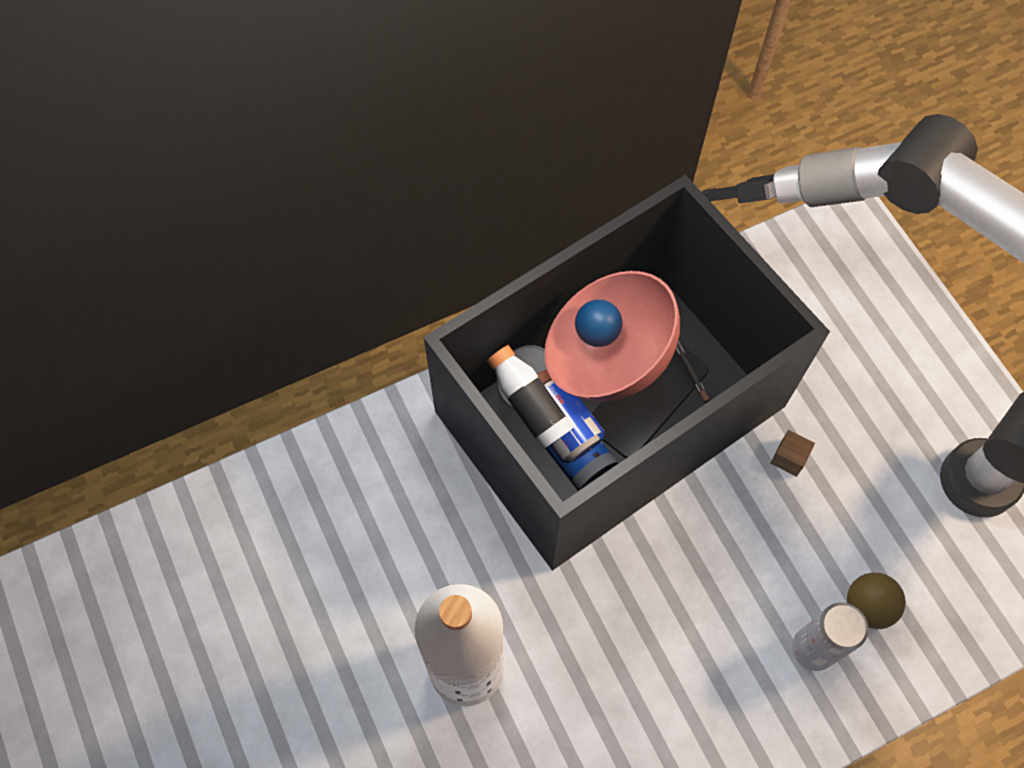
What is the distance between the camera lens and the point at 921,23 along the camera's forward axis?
249.7cm

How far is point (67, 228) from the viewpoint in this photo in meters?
1.46

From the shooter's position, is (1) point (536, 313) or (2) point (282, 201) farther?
(2) point (282, 201)

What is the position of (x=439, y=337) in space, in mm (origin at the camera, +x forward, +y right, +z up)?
(1241, -82, 52)

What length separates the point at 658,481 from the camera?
4.335 ft

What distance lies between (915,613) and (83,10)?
1177mm

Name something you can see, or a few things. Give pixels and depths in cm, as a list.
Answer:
- bowl (628, 351): 130.6 cm
- ball (877, 599): 127.8 cm

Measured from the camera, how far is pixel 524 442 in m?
1.42

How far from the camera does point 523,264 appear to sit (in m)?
2.14

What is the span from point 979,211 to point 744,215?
1162 mm

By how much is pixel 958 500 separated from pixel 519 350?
0.58 m

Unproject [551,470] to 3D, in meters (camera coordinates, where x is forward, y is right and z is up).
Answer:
(1.407, 0.050, -0.110)

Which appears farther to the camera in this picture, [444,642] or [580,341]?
[580,341]

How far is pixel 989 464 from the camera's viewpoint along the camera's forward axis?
1.31 metres

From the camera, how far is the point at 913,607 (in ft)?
4.40

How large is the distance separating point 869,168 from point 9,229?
1057 millimetres

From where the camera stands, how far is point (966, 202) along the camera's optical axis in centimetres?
114.6

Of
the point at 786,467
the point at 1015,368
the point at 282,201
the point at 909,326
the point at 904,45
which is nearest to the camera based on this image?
the point at 786,467
